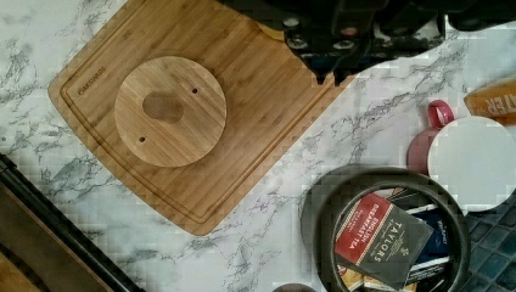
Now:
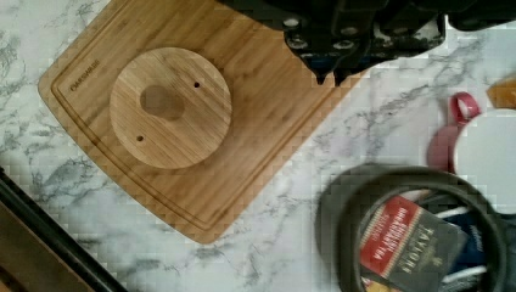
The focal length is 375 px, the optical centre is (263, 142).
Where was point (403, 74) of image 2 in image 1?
[386, 83]
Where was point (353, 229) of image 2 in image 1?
[332, 222]
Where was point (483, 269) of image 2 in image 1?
[446, 260]
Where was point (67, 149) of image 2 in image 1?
[74, 148]
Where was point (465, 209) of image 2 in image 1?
[433, 206]
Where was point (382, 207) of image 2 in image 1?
[358, 203]
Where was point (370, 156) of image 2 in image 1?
[354, 157]
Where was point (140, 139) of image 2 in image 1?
[142, 140]
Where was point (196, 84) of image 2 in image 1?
[194, 90]
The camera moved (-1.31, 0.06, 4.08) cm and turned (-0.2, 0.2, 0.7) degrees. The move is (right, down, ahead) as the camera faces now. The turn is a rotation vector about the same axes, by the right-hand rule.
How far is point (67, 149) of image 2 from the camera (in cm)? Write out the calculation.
In image 1: (74, 148)
Lens distortion: small
Corrected for the turn = (74, 148) rotated by (0.2, -0.2, -0.7) degrees = (72, 149)
Parallax in x = 72 − 67 = 5 px, too small to triangulate
Depth by eye ≈ 48.3 cm
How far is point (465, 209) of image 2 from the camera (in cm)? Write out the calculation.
In image 1: (433, 206)
Lens distortion: small
Corrected for the turn = (433, 206) rotated by (0.2, -0.2, -0.7) degrees = (432, 202)
Parallax in x = 432 − 465 = -33 px
Pixels from centre = 432 − 263 = 169 px
Depth = (focal length × move right − pixels from centre × move ahead) / parallax = (375 × (-1.31) − 169 × 4.08) / (-33) = (-491.25 − 689.52) / (-33) = -1180.77 / (-33) = 35.8 cm
